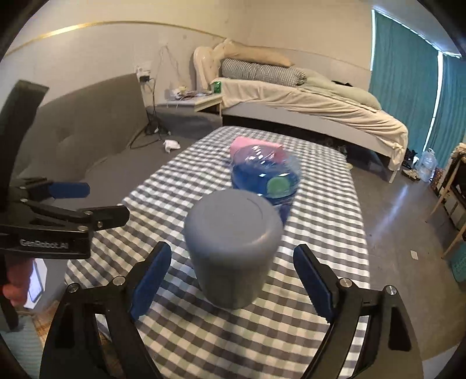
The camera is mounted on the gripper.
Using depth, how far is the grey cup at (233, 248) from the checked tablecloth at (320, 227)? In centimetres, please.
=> Approximately 19.0 cm.
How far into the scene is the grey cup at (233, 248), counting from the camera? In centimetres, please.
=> Approximately 9.9 cm.
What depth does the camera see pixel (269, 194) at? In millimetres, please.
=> Approximately 151 mm.
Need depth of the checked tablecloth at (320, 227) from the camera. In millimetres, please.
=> Approximately 238 mm.
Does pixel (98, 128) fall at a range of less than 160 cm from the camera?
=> Yes.
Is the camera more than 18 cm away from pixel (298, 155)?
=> Yes.
